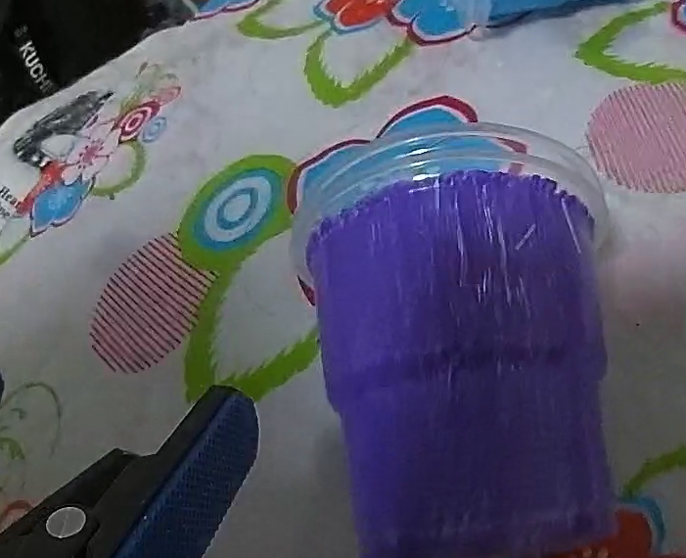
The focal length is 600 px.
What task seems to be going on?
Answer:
Possibly picking up or placing a cup
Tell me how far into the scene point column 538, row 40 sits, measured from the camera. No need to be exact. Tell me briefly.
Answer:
0.23 metres, roughly.
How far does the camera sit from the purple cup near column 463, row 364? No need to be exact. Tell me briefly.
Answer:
About 0.10 metres from the camera.
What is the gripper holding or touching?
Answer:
The visible gripper finger doesn't appear to be holding any object.
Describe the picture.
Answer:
A purple cup with a clear rim is on a white cloth with a colorful floral pattern, with a black and blue gripper finger at the lower left.
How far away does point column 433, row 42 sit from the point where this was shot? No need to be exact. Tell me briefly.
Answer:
About 0.26 metres from the camera.
